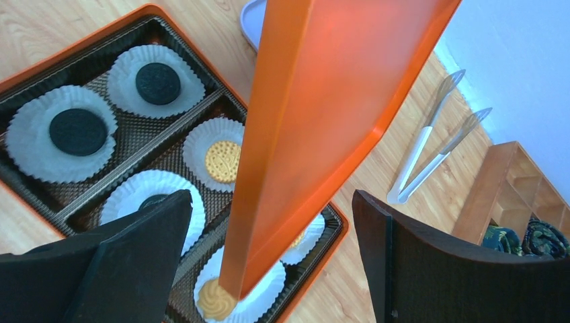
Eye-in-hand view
If I rotate the picture 270 degrees clockwise, is the gripper above or below the golden cookie at (222, 154)?
Answer:
above
Pushing it toward the image centre, which direction does the dark cookie at (78, 128) go: right or left?
Answer:
right
If the arm reached for the image centre instead of the dark cookie at (78, 128), which way would it need to shift to reach the dark cookie at (78, 128), right or left?
Answer:
left
